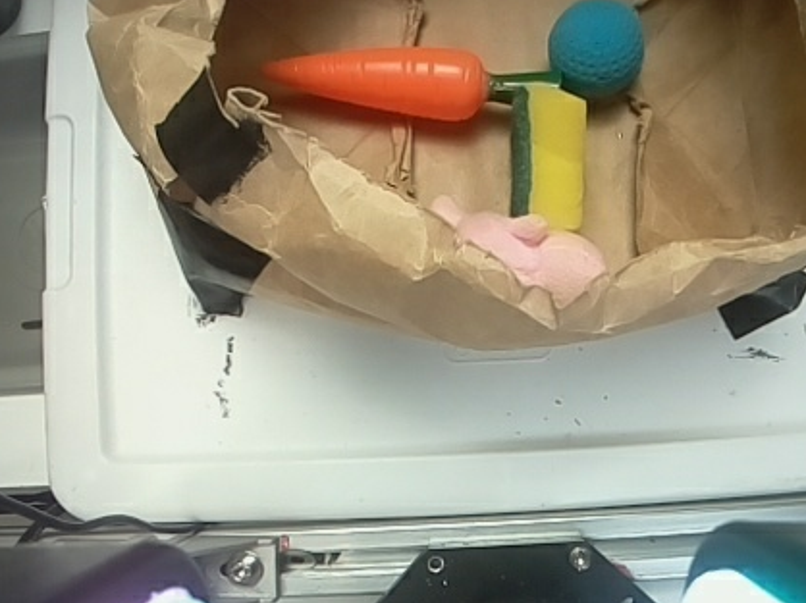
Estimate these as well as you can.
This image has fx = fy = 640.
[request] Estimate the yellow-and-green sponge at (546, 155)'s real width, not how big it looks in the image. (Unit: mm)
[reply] 30
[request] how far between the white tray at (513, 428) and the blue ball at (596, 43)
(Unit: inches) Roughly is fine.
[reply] 7
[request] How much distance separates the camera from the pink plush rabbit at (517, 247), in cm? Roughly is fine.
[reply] 25
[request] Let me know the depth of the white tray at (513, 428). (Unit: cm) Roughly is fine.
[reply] 28
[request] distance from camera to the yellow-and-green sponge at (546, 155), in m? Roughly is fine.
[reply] 0.26
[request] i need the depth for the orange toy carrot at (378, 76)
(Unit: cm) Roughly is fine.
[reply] 27
